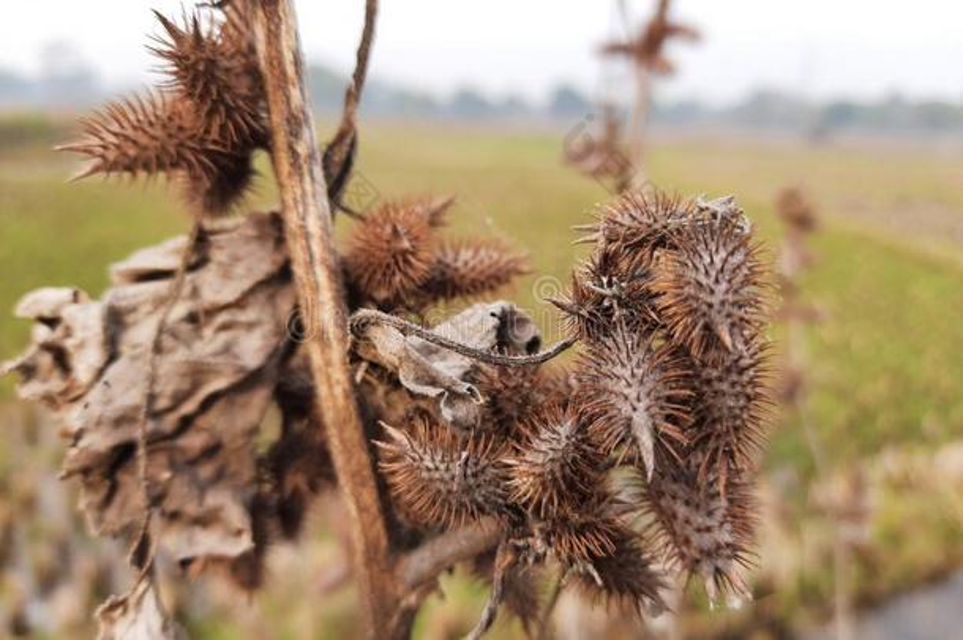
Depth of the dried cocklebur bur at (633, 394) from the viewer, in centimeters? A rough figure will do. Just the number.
20
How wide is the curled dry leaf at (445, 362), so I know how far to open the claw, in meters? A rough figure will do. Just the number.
0.02
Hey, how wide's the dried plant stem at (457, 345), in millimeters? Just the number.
2
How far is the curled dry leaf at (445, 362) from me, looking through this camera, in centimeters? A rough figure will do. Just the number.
22
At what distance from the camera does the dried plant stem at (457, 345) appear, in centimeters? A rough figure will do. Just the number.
21
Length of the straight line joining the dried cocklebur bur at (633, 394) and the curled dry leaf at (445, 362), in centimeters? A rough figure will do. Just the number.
4
